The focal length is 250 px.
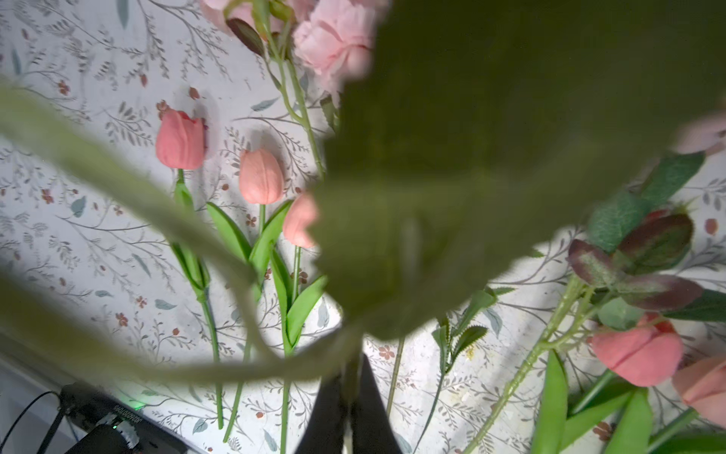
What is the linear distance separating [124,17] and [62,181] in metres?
0.192

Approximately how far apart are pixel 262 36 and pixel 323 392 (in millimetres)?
191

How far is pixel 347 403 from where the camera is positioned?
7.0 cm

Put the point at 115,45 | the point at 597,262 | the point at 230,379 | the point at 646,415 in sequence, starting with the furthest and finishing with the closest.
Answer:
the point at 230,379 > the point at 115,45 > the point at 646,415 > the point at 597,262

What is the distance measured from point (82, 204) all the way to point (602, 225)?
48.6cm

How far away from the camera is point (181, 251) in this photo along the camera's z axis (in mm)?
254

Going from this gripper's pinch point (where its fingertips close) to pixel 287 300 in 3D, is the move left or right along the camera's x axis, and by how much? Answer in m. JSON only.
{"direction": "left", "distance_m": 0.062}

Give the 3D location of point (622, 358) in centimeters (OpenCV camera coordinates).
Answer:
(17.7, 8.3, 16.6)

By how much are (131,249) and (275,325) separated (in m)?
0.187

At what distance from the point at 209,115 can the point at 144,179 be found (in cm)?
10.2

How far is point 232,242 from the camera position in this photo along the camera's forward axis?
8.92 inches

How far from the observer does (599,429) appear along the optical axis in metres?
0.205

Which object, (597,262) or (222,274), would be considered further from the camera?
(222,274)

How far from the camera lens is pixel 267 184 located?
20.3 centimetres

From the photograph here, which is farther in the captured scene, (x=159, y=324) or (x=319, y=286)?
(x=159, y=324)

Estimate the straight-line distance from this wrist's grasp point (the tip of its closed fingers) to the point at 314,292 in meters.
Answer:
0.137

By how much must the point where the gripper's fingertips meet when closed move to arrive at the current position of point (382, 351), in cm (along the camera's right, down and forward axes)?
(2.8, 6.2, 14.3)

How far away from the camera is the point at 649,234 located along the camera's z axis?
0.150 m

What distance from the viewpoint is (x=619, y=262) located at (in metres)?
0.155

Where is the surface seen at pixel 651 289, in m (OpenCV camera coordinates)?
(0.168, 0.035, 0.142)

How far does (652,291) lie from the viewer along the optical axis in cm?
14.2

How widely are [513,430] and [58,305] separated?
55.2 centimetres

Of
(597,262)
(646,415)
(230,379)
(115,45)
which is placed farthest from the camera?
(230,379)

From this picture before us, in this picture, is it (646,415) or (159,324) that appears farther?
(159,324)

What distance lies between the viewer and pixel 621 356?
16.6cm

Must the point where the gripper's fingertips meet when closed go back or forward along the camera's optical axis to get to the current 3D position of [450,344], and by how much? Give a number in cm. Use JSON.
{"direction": "forward", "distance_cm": 10.9}

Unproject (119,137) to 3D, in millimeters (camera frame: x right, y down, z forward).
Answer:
(-240, -82, 262)
